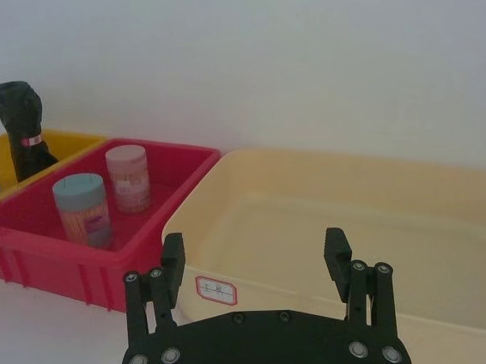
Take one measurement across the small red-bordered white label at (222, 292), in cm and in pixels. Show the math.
Actual span ≈ 3.3 cm
Opposite edges: (195, 285), (237, 296)
Apparent span = √((237 - 195)² + (296 - 285)²) = 43 px
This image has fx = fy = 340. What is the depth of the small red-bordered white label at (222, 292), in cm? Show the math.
Depth = focal length · actual span / apparent span = 340 · 3.3 / 43 = 26.1 cm
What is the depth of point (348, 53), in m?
0.386
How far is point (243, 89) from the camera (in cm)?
43.7
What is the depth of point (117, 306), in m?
0.307
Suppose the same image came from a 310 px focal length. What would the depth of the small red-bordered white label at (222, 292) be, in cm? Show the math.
Depth = focal length · actual span / apparent span = 310 · 3.3 / 43 = 23.8 cm
